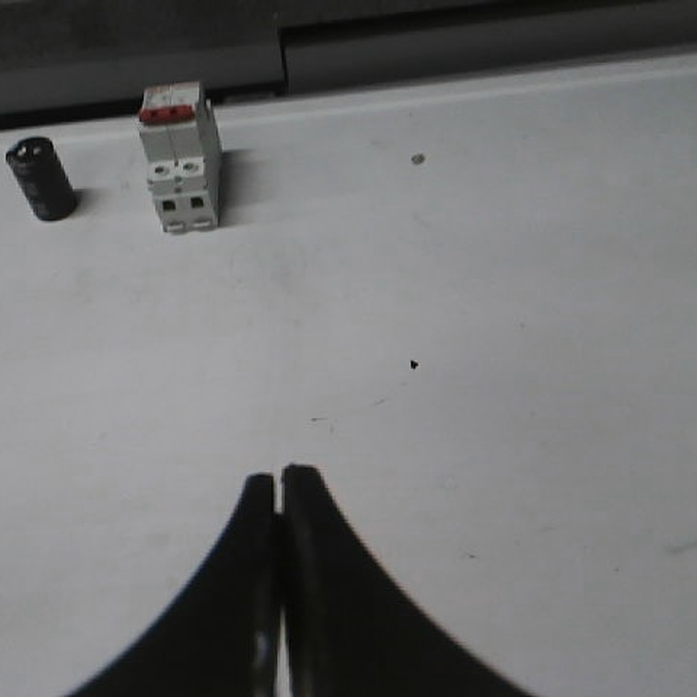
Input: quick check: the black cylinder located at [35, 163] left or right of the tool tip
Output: left
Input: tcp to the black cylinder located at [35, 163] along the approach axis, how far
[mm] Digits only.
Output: 348
